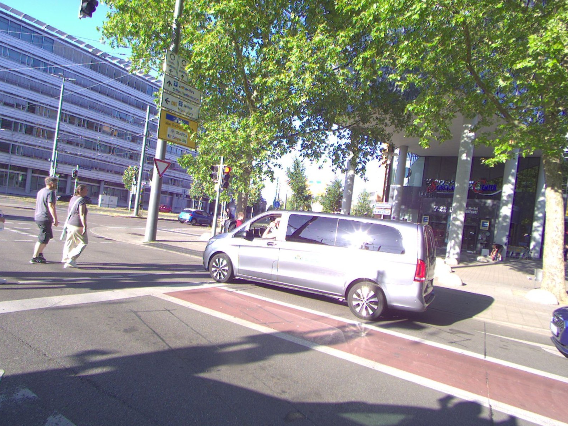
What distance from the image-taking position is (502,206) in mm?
28436

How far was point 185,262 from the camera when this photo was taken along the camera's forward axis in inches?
415

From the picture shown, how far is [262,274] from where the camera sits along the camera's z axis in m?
7.58

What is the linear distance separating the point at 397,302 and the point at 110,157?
6736 cm

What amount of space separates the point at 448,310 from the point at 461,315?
0.37 meters

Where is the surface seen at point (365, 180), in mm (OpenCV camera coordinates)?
(4577, -1796, 20297)

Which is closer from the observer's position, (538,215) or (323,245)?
(323,245)

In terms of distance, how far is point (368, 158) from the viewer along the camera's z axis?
75.4ft

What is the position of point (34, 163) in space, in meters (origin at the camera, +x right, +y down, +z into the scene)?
(-38.85, -7.37, 52.75)

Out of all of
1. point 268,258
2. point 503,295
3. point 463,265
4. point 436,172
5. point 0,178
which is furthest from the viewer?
point 0,178

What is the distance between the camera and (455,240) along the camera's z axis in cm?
2346

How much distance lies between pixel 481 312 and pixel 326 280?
14.1 feet

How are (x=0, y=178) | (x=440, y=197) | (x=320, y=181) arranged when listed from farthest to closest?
(x=0, y=178) → (x=320, y=181) → (x=440, y=197)

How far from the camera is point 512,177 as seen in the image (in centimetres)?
2824

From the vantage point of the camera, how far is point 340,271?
6.75 meters

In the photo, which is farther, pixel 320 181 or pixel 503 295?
pixel 320 181

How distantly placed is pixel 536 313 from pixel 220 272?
7811 mm

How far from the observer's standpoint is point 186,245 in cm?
1465

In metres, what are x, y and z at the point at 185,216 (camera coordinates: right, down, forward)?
(-8.82, 0.31, 30.83)

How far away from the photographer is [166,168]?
1468cm

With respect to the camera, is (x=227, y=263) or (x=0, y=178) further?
(x=0, y=178)

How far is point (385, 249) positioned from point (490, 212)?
2965 cm

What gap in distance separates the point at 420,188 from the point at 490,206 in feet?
28.4
